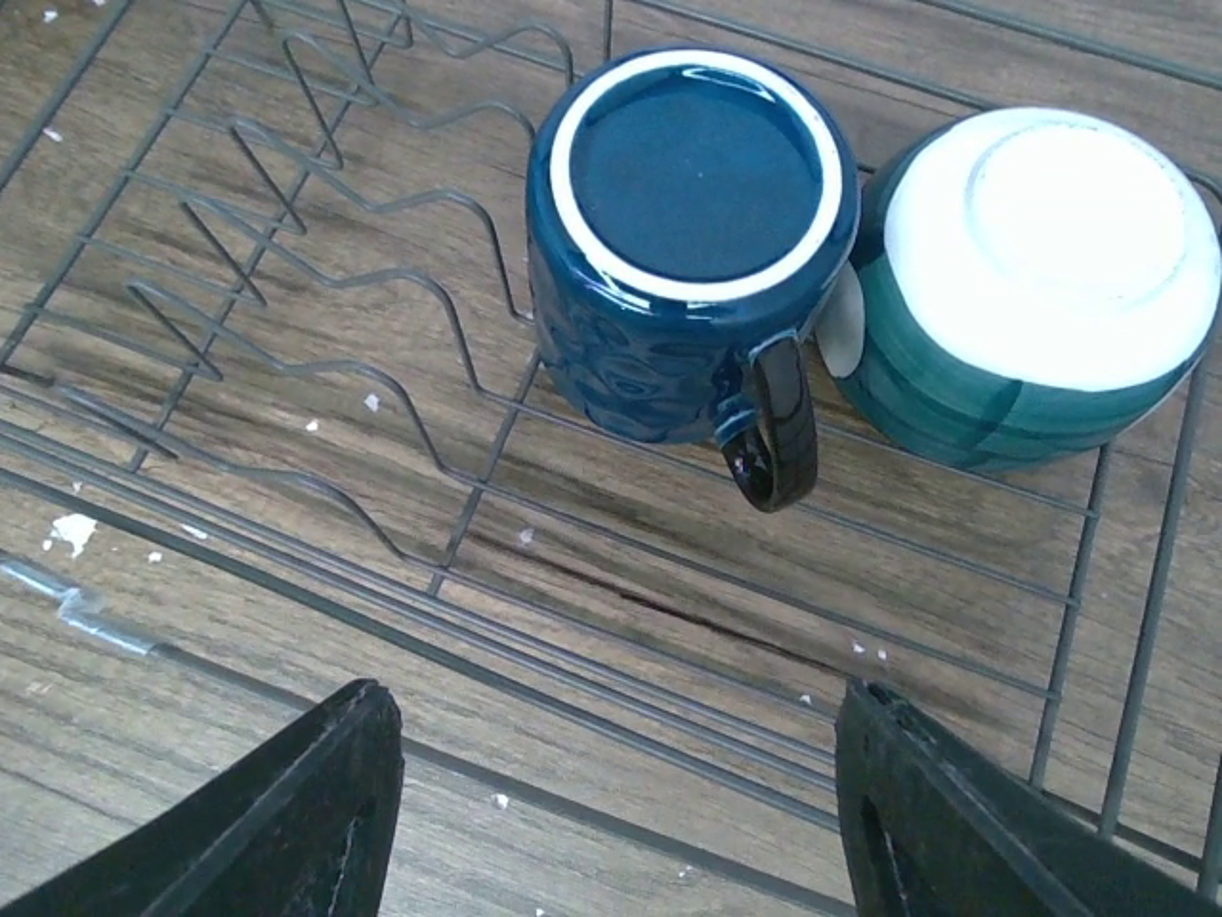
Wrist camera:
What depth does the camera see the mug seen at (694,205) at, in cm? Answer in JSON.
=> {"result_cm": 17.9}
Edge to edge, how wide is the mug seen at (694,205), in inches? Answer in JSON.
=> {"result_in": 2.8}
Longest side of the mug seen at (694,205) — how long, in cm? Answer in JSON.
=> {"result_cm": 11.6}
